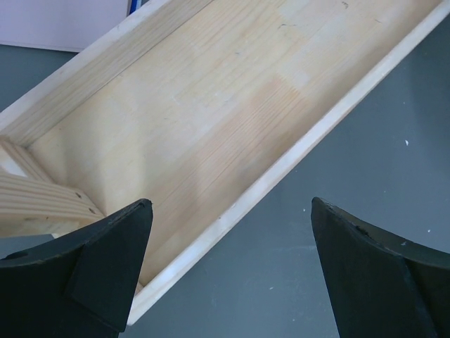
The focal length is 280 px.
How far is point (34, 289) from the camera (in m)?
0.06
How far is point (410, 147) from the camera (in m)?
0.33
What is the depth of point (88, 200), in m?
0.29
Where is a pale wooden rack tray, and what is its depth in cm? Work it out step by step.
Location: (190, 109)
Opposite edges: (128, 18), (283, 176)
Apparent span = √((283 - 128)² + (176 - 18)²) = 221 px
Actual span ≈ 23.4 cm
Distance from the camera = focal length × actual span / apparent span = 280 × 23.4 / 221 = 29.6 cm
